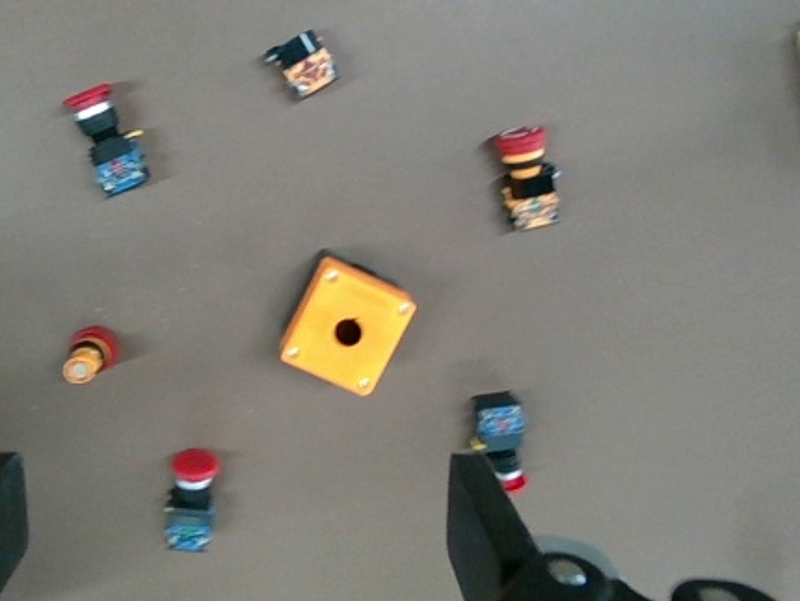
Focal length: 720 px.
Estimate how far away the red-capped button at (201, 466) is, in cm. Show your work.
Physical size ≈ 3.7 cm
Edges: (172, 466), (218, 466)
Size in pixels = 218 − 172 = 46 px
Distance from the camera = focal length × physical size / size in pixels = 720 × 3.7 / 46 = 57.9 cm
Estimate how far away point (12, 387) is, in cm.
58.6
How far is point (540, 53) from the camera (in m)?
0.549
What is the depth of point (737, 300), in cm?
59.6
